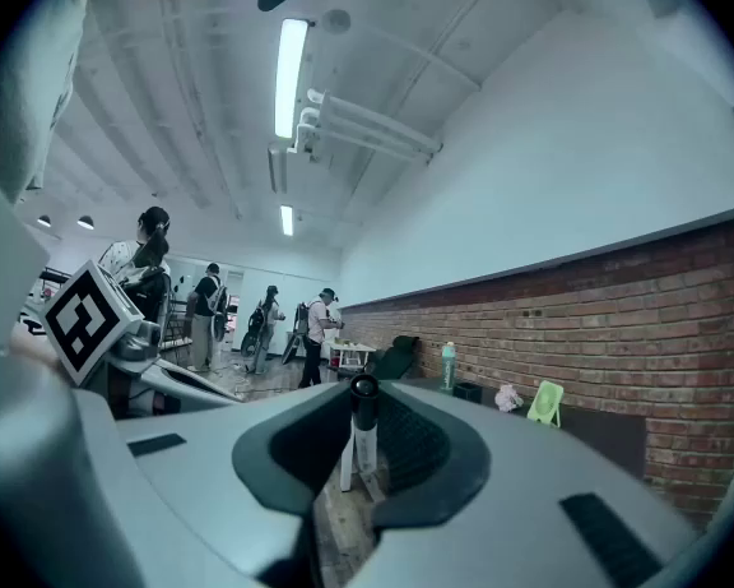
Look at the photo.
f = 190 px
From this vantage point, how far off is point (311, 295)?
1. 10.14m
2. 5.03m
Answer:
2
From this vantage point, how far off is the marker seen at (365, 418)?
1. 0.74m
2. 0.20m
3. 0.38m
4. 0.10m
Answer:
4
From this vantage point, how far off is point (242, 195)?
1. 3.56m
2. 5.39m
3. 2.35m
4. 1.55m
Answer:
1
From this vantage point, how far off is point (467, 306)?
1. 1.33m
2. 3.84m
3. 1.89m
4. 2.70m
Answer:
1
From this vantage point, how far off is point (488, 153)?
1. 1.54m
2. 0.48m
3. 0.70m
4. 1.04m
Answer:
4
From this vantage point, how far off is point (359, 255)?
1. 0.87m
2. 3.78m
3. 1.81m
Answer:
2
